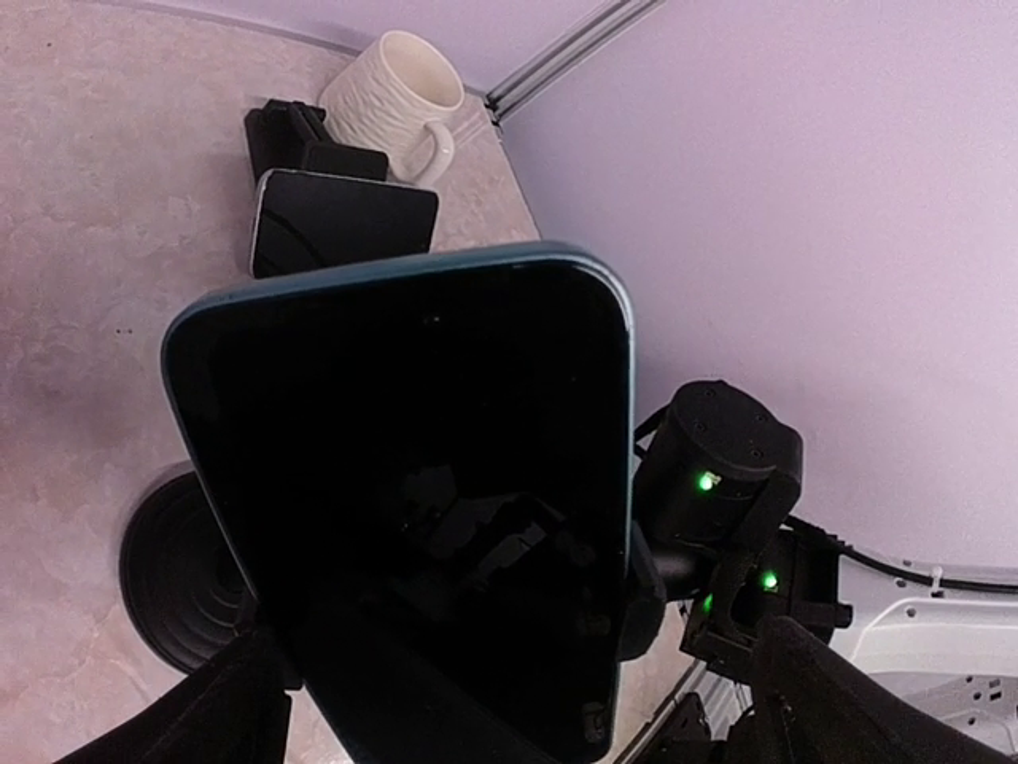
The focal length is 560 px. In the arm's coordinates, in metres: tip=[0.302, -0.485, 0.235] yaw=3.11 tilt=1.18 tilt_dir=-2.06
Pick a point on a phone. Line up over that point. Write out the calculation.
Phone: at (414, 478)
Going straight down, the gripper lands at: (505, 661)
Gap right in the image ≈ -0.031 m
Gap up in the image ≈ 0.026 m
Image right, in the arm's axes = (cos(yaw), sin(yaw)) = (cos(3.11), sin(3.11)) = (-1.000, 0.032)
Image up, in the arm's axes = (-sin(yaw), cos(yaw)) = (-0.032, -1.000)
Move = gap right × image right + gap up × image up = -0.031 × (-1.000, 0.032) + 0.026 × (-0.032, -1.000) = (0.030, -0.027) m
Goal = tip + move = (0.302, -0.485) + (0.030, -0.027) = (0.332, -0.512) m
Length of the move = √(0.030² + (-0.027)²) = 0.040 m
Lined up before moving (within 0.02 m)? 0.040 ≥ 0.02, so no
